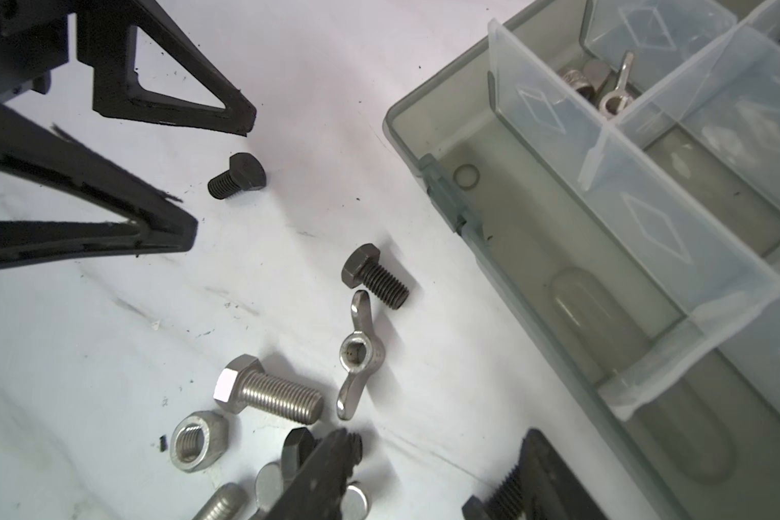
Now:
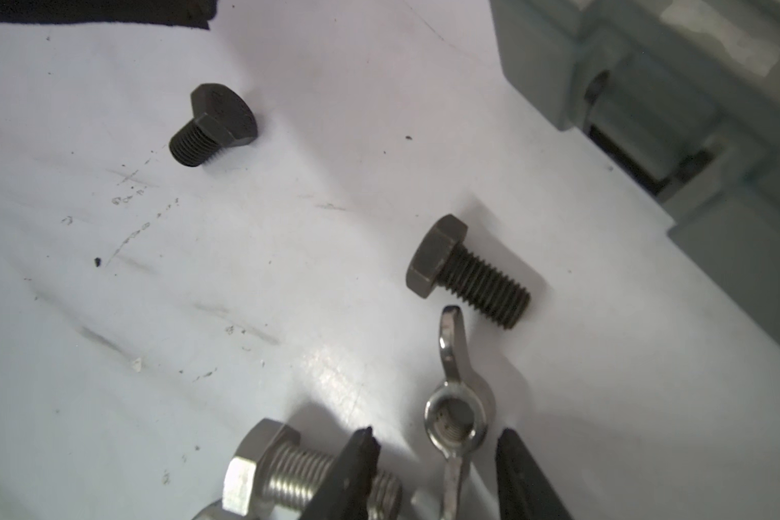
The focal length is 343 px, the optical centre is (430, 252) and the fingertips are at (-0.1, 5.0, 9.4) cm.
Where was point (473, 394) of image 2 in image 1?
[367, 339]
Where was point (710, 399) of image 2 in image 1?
[493, 353]
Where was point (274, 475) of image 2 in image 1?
[246, 386]
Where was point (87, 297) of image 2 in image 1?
[124, 278]
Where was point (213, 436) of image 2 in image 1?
[204, 373]
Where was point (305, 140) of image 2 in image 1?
[296, 192]
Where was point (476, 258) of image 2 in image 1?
[380, 267]
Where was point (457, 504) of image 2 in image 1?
[347, 396]
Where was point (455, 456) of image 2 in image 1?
[353, 372]
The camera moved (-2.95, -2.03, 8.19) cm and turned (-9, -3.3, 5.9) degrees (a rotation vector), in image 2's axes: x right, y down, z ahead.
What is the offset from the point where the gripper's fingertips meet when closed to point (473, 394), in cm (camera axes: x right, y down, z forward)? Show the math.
In image 1: (367, 339)
Lens distortion: small
Corrected for the turn = (367, 339) rotated by (9, 3.3, -5.9) degrees = (395, 288)
Shift in y = 288 - 394 = -106 px
Pixels from centre = 288 - 252 = 36 px
Depth = (focal length * move down - pixels from centre * move ahead) / shift = (343 * (-2.03) - 36 * 8.19) / (-106) = (-696.29 - 294.84) / (-106) = -991.13 / (-106) = 9.4 cm
Right of the camera ≈ 1.2 cm
Down from the camera ≈ 3.6 cm
Offset = (right, down, depth) - fingertips = (1.2, 3.6, 9.4) - (-0.1, 5.0, 9.4) = (1.3, -1.4, 0.0) cm
Between the fingers? maybe
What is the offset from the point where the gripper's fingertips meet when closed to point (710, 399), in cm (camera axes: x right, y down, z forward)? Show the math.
In image 1: (493, 353)
Lens distortion: small
Corrected for the turn = (493, 353) rotated by (9, 3.3, -5.9) degrees = (519, 290)
Shift in x = 519 - 710 = -191 px
Pixels from centre = 519 - 430 = 89 px
Depth = (focal length * move right - pixels from centre * move ahead) / shift = (343 * (-2.95) - 89 * 8.19) / (-191) = (-1011.85 - 728.91) / (-191) = -1740.76 / (-191) = 9.1 cm
Right of the camera ≈ 7.5 cm
Down from the camera ≈ 3.7 cm
Offset = (right, down, depth) - fingertips = (7.5, 3.7, 9.1) - (-0.1, 5.0, 9.4) = (7.6, -1.3, -0.3) cm
Between the fingers? no
